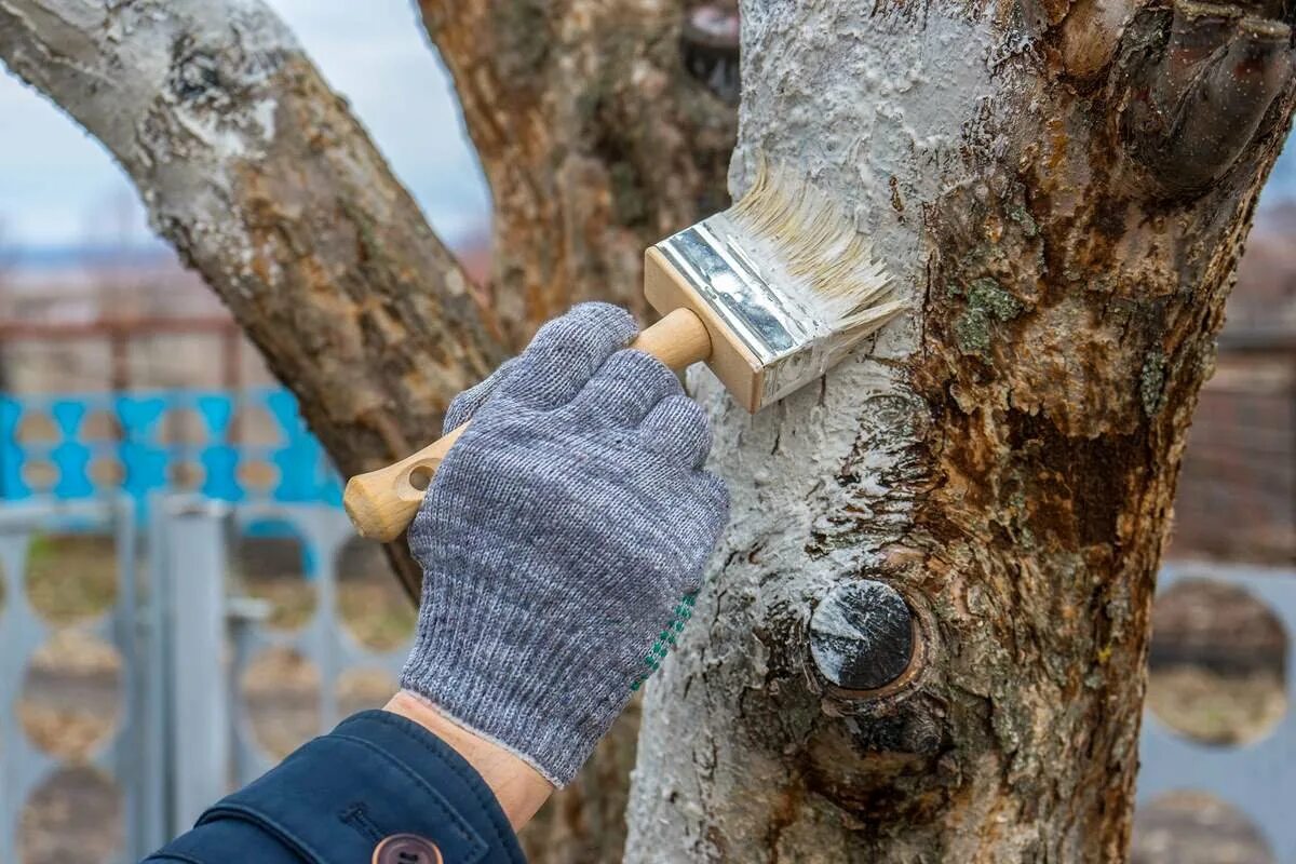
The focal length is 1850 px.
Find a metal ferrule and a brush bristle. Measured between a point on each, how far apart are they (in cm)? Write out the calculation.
Metal ferrule: at (753, 304), depth ~ 67.1 cm
Brush bristle: at (818, 252), depth ~ 66.1 cm
Difference across the image ~ 2.9 cm
Depth difference = 67.1 - 66.1 = 1.0 cm
Total distance = sqrt(difference across the image**2 + depth difference**2) = sqrt(2.9**2 + 1.0**2) = 3.1 cm
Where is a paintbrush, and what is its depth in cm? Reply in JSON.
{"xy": [719, 318], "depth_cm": 66.5}
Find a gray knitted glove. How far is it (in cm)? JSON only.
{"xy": [559, 540], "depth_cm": 61.8}
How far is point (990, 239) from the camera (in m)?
0.634
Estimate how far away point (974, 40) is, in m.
0.620
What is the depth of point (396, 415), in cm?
87.1
